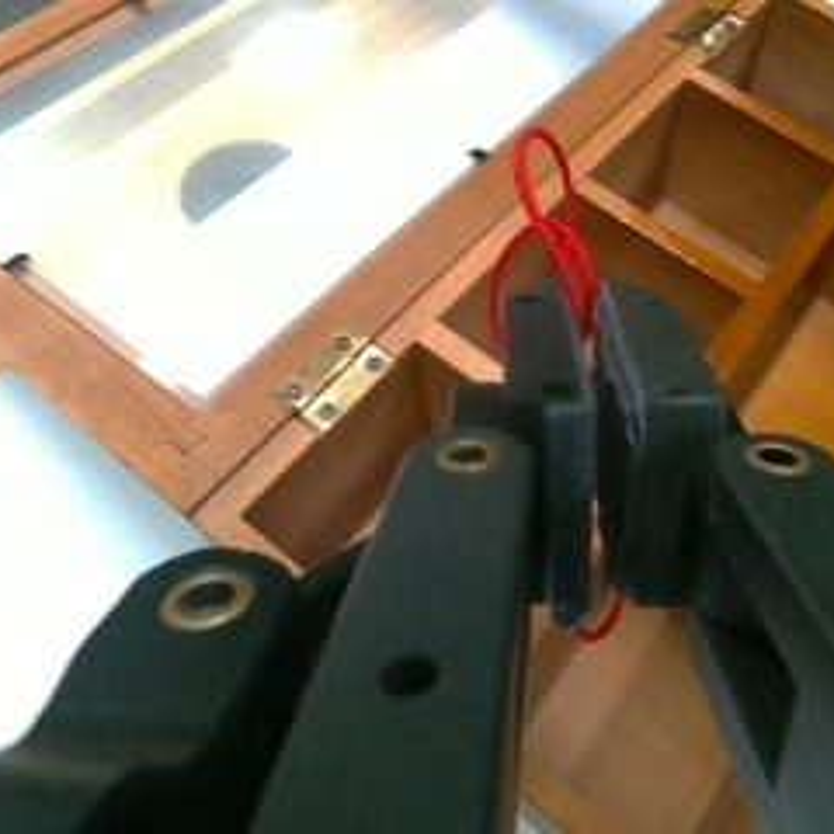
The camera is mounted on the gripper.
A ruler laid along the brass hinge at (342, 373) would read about 2.3 cm.
